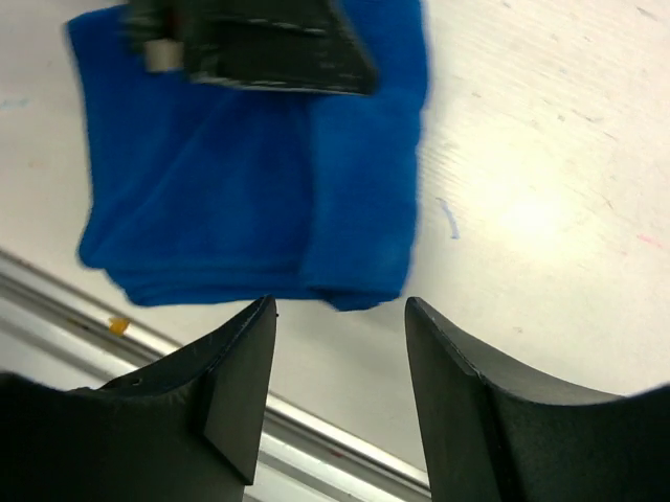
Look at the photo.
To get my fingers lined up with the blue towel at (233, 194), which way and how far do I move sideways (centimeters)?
left 5.3 cm
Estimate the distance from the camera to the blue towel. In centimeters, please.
approx. 20.6 cm
